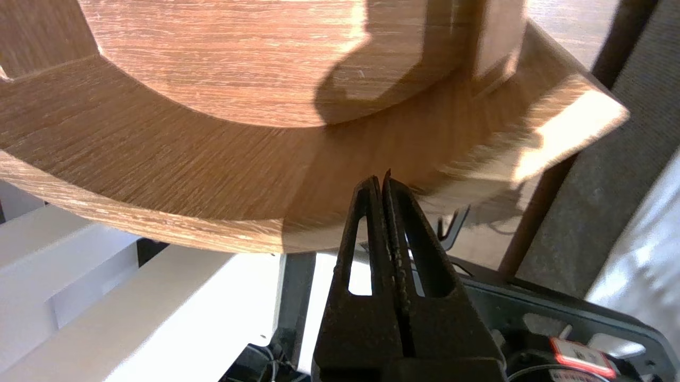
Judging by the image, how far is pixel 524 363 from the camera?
0.255m

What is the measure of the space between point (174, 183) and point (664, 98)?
0.508 metres

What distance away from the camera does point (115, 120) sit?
20.7 centimetres

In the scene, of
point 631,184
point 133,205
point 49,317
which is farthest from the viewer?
point 631,184

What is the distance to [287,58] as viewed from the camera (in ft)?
0.694

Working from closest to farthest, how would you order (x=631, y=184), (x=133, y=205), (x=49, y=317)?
1. (x=133, y=205)
2. (x=49, y=317)
3. (x=631, y=184)

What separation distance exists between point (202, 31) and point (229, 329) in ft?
0.725

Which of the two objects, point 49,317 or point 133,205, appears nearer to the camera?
point 133,205

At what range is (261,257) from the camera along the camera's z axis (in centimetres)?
29.5

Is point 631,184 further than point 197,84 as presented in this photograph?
Yes

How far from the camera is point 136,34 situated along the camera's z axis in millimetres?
225

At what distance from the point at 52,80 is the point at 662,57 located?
0.604 m

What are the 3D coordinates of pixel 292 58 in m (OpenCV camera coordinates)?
(-0.030, -0.083, 0.211)

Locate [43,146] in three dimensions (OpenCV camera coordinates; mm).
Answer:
(-155, -24, 176)

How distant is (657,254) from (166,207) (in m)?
0.452

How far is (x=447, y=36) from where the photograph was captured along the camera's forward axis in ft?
0.594

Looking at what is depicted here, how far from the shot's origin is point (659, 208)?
35.2 cm

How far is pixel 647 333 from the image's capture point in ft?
0.814

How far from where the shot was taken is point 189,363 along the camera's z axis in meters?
0.226

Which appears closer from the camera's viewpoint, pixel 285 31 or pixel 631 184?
pixel 285 31

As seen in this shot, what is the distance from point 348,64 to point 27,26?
0.628 ft

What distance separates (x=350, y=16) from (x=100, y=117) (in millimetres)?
160

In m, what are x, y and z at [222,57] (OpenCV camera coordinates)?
(-0.077, -0.088, 0.221)
